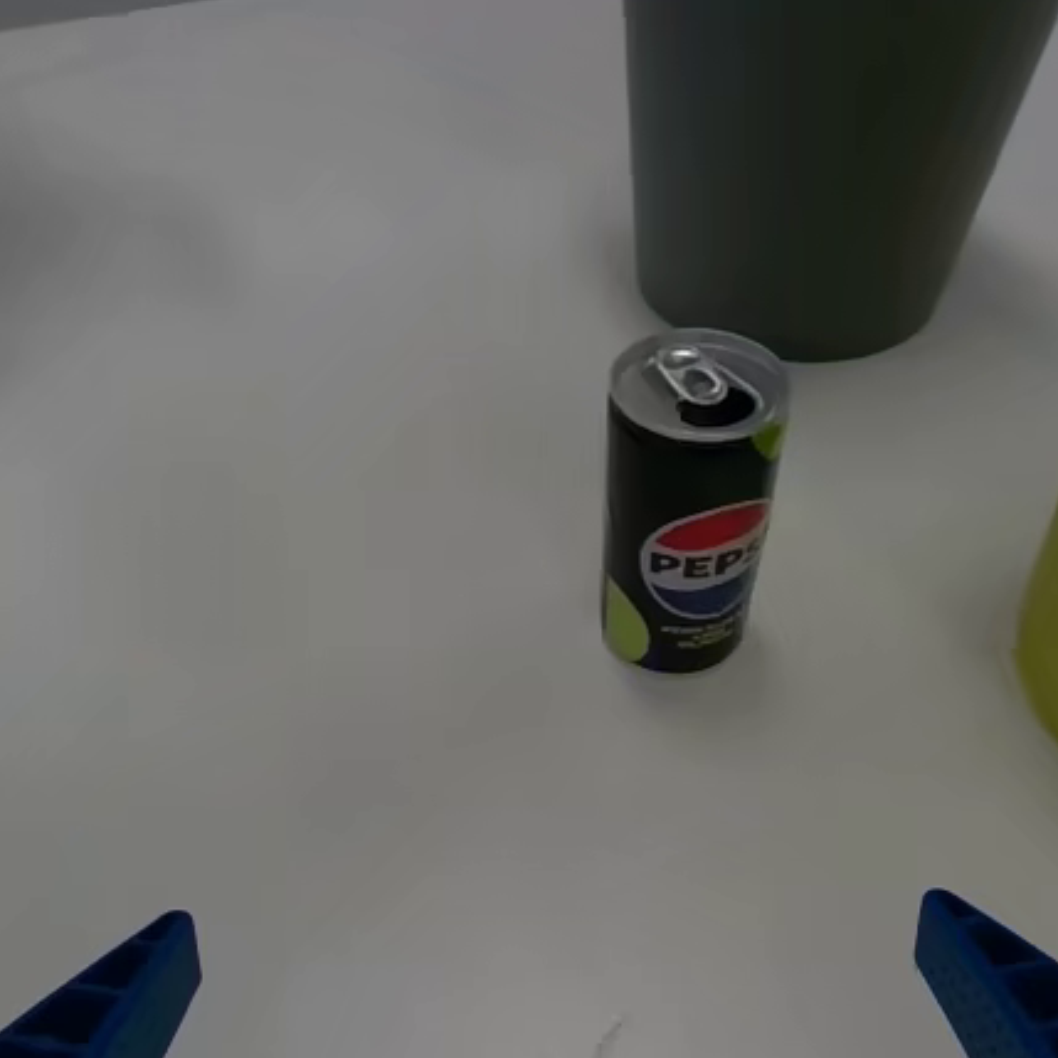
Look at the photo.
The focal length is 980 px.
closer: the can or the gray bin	The can
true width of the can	1.9 in
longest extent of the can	4.4 in
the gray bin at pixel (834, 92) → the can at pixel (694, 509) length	7.9 in
